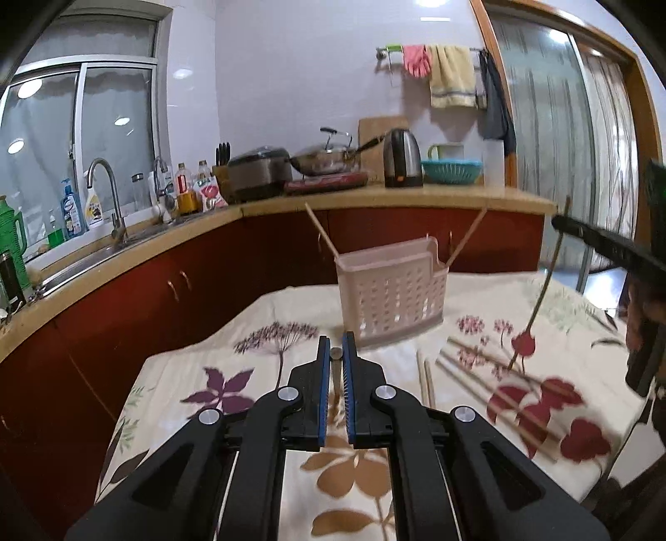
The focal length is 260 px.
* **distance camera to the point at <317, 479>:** 210 mm
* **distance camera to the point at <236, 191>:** 1041 mm
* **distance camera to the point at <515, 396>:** 258 mm
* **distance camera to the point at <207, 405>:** 310 mm
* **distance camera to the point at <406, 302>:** 387 mm
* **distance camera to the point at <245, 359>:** 406 mm
